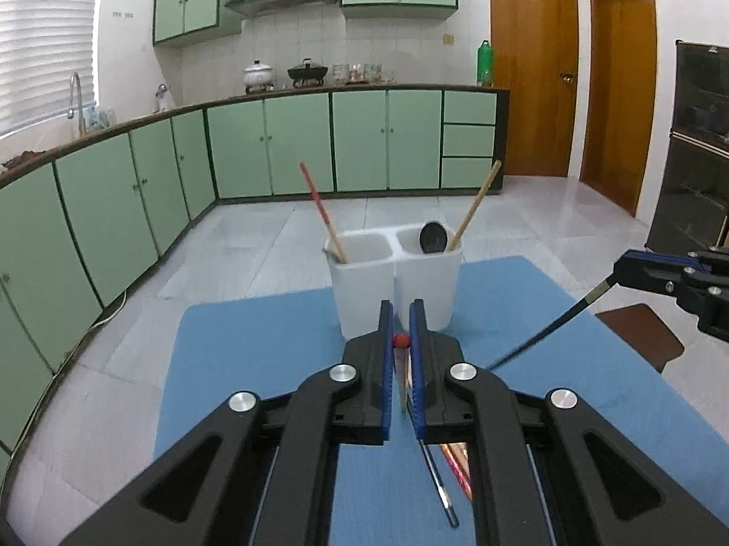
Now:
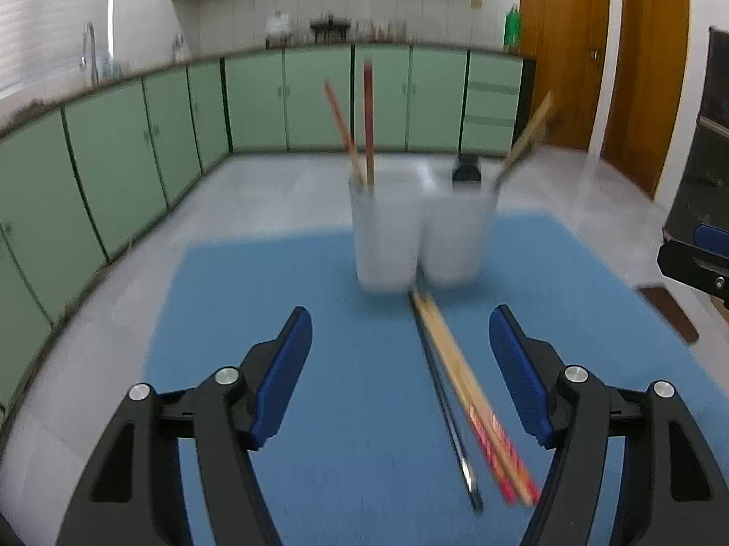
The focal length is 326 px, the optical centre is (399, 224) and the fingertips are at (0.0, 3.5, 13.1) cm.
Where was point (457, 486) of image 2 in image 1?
[435, 507]
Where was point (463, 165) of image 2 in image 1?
[429, 224]
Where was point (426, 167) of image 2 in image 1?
[394, 233]
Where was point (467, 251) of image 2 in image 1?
[437, 303]
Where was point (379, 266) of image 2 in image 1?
[358, 321]
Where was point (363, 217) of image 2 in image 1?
[341, 281]
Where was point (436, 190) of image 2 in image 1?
[404, 253]
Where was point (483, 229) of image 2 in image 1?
[450, 282]
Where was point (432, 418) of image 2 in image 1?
[411, 452]
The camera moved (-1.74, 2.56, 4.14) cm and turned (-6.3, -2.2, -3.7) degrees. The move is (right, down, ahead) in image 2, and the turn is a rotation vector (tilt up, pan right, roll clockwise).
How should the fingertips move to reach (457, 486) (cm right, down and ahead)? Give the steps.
Same point in image 1: (435, 507)
Lens distortion: too large to triangulate
Depth ≈ 17.0 cm
Right of the camera ≈ 4.0 cm
Down from the camera ≈ 18.2 cm
Offset = (right, down, depth) − fingertips = (4.0, 18.2, 17.0) − (0.0, 3.5, 13.1) = (4.0, 14.7, 3.9) cm
Would closing now pinch that exact spot? no
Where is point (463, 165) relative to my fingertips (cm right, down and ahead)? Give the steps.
Same point in image 1: (429, 224)
Lens distortion: too large to triangulate
Depth ≈ 34.2 cm
Right of the camera ≈ 6.8 cm
Down from the camera ≈ -6.4 cm
Offset = (right, down, depth) − fingertips = (6.8, -6.4, 34.2) − (0.0, 3.5, 13.1) = (6.8, -9.9, 21.1) cm
Would closing now pinch that exact spot? no
